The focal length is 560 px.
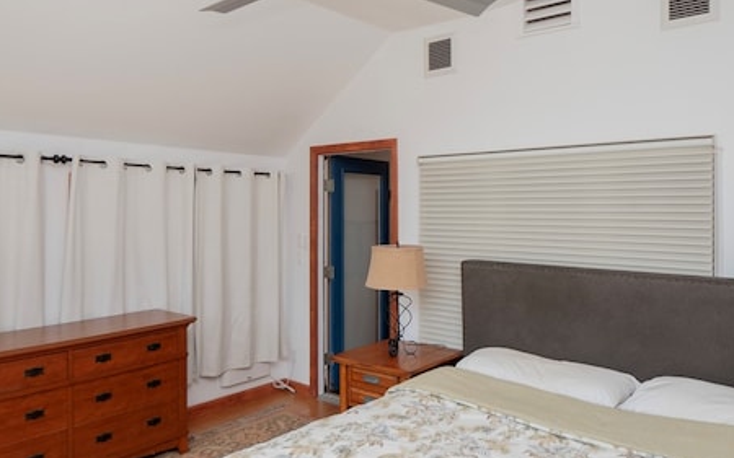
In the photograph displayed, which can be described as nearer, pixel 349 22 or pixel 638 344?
pixel 638 344

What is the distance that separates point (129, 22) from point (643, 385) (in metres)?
3.09

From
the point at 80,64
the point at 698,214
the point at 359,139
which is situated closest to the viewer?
the point at 698,214

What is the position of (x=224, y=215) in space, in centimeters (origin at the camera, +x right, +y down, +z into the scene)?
(-106, -9, 432)

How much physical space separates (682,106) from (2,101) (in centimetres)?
351

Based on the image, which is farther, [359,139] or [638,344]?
[359,139]

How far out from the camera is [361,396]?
3269mm

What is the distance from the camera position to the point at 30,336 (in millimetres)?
3117

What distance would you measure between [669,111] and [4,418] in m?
3.57

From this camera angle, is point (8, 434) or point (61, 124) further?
point (61, 124)

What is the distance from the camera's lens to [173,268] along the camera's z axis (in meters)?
4.08

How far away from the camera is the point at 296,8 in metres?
3.37

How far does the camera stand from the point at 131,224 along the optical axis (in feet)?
12.7

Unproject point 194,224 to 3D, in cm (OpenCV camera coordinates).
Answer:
(-123, -3, 416)

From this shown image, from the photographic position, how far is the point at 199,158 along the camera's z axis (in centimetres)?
425

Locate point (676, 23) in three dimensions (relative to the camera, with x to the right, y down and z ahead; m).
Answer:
(1.53, -1.02, 2.68)

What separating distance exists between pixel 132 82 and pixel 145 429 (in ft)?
6.66

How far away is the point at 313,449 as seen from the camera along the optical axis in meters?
1.93

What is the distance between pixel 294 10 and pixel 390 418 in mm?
2400

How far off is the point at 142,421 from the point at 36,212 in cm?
134

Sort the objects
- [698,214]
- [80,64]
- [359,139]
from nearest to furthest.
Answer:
[698,214]
[80,64]
[359,139]

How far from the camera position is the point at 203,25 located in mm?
3199

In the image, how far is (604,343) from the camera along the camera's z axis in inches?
107
